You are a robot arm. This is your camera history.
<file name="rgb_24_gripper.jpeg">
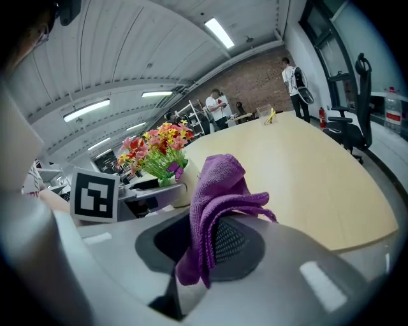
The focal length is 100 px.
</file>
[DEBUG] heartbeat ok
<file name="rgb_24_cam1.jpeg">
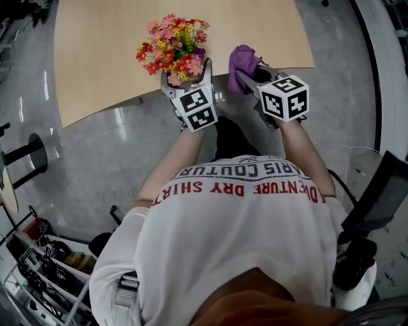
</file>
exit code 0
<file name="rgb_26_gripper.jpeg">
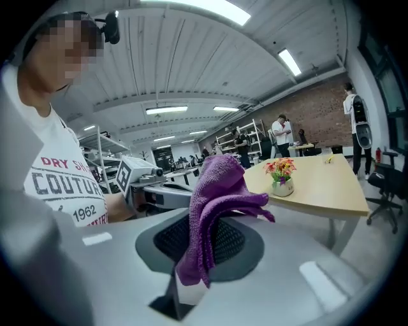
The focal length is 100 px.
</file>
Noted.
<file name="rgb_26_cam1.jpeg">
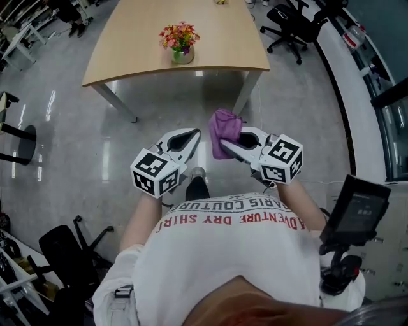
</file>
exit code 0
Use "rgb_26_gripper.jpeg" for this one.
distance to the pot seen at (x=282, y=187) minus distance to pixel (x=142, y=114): -2.41m
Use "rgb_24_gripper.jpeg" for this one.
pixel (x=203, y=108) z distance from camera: 2.28m
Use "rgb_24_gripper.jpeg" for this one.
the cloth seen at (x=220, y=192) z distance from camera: 0.09m
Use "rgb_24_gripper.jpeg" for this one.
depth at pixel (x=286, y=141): 0.27m
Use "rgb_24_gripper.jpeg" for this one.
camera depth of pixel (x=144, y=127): 5.04m
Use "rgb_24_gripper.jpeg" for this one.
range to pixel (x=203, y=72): 3.12m
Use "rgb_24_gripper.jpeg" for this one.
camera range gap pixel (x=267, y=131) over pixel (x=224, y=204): 0.34m
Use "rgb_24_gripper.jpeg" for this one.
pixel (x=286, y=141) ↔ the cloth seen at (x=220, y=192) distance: 0.34m
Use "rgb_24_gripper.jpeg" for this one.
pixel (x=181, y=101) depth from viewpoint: 4.46m
